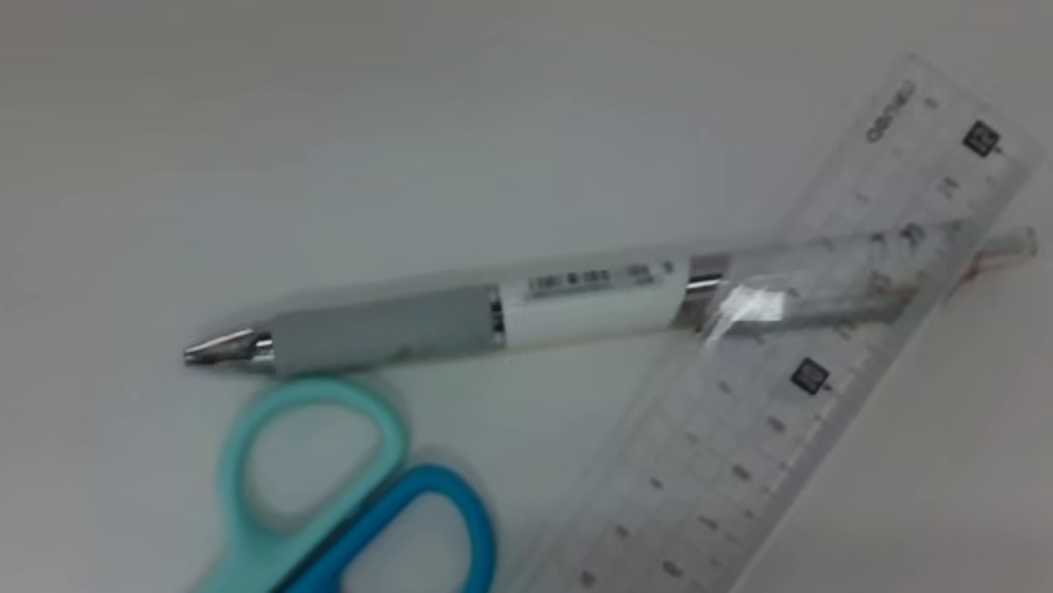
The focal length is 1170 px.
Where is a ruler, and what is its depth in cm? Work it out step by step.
Location: (706, 465)
Edges: (619, 427), (768, 534)
Size in the image = √((768 - 619)² + (534 - 427)²) = 183 px
True size ≈ 3.2 cm
Distance from the camera = focal length × true size / size in the image = 1170 × 3.2 / 183 = 20.5 cm
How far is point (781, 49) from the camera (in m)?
0.222
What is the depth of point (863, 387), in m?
0.212
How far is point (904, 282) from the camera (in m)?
0.215
